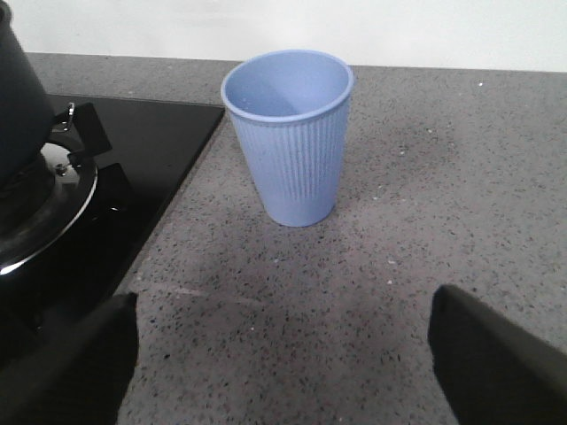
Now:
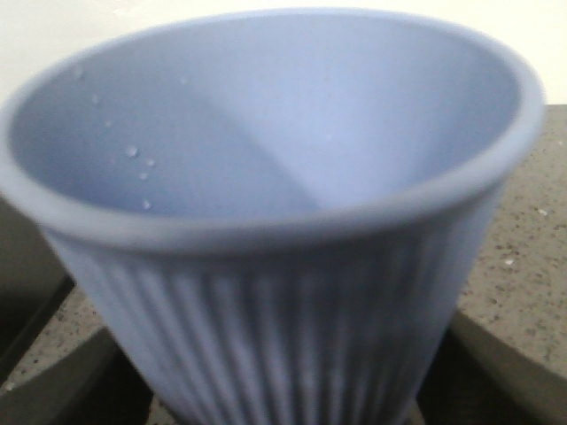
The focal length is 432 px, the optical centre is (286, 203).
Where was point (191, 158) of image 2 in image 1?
[260, 101]
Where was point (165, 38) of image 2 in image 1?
[254, 60]
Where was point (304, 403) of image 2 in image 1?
[293, 170]
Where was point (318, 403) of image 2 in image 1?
[296, 171]
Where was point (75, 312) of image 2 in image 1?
[200, 167]
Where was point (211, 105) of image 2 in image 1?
[268, 81]
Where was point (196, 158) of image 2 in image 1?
[261, 101]
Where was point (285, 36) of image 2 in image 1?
[296, 56]
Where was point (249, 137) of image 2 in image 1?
[282, 93]
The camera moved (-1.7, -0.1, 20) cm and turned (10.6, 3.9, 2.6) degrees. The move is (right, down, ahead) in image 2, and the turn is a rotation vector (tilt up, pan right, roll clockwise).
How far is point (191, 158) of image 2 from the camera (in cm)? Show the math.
Same point in image 1: (260, 101)
Lens distortion: small
With the camera's turn undone = (260, 101) rotated by (-10.6, -3.9, -2.6) degrees = (229, 184)
Shift in x = 229 − 191 = 38 px
Pixels from centre = 229 − 286 = -57 px
Depth = (focal length × move right − pixels from centre × move ahead) ÷ shift = (432 × (-1.7) − (-57) × 20) ÷ 38 = (-734.4 − (-1140)) ÷ 38 = 405.6 ÷ 38 = 10.7 cm
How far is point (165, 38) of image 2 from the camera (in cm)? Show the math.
Same point in image 1: (254, 60)
Lens distortion: small
With the camera's turn undone = (254, 60) rotated by (-10.6, -3.9, -2.6) degrees = (222, 146)
Shift in y = 146 − 38 = 108 px
Pixels from centre = 146 − 203 = -57 px
Depth = (focal length × move down − pixels from centre × move ahead) ÷ shift = (432 × (-0.1) − (-57) × 20) ÷ 108 = (-43.2 − (-1140)) ÷ 108 = 1096.8 ÷ 108 = 10.2 cm
